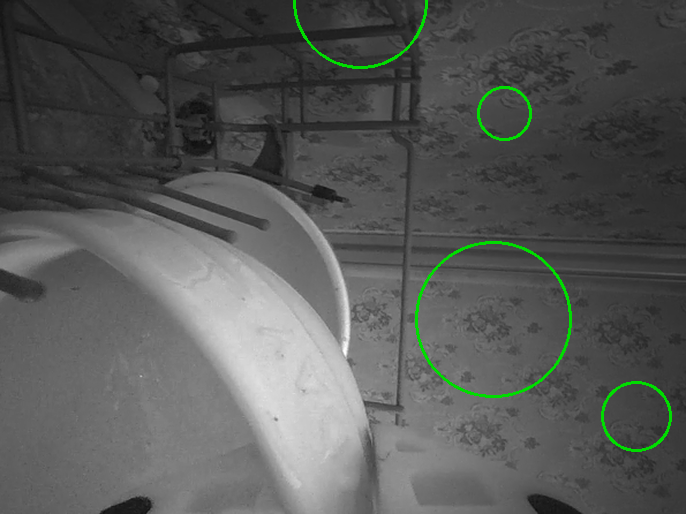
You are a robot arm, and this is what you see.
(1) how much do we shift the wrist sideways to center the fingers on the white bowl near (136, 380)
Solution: 0.055 m to the left
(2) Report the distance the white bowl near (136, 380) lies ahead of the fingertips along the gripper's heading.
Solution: 0.031 m
